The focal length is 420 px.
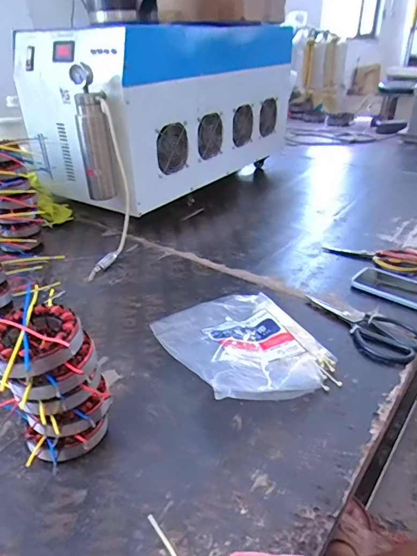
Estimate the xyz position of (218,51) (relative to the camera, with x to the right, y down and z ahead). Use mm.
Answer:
(25, -562, 1036)

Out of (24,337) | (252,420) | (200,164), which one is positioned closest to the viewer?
(24,337)

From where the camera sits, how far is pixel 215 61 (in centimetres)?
105.4

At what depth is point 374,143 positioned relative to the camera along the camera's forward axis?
1657 mm

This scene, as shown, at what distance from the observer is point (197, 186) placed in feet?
3.604

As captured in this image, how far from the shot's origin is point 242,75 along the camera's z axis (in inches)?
43.48

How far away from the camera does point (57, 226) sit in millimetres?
1025

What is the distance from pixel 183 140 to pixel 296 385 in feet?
2.325

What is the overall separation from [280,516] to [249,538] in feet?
0.122

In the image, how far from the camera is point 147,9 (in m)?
0.857

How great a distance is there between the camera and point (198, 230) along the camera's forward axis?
1.007 metres

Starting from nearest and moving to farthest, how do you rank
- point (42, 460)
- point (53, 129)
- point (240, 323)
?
1. point (42, 460)
2. point (240, 323)
3. point (53, 129)

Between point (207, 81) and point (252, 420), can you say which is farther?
point (207, 81)

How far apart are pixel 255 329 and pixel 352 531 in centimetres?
40.1

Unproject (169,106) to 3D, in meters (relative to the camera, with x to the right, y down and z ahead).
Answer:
(-0.088, -0.388, 0.942)

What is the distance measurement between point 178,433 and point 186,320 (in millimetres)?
211

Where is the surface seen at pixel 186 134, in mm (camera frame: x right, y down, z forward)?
(-55, -351, 1023)

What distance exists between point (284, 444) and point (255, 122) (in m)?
1.025

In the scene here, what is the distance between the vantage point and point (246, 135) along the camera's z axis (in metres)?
1.225

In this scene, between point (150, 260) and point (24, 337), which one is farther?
point (150, 260)

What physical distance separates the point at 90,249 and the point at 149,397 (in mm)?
475

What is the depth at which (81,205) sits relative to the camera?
1.076m

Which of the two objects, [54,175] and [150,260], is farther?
[54,175]
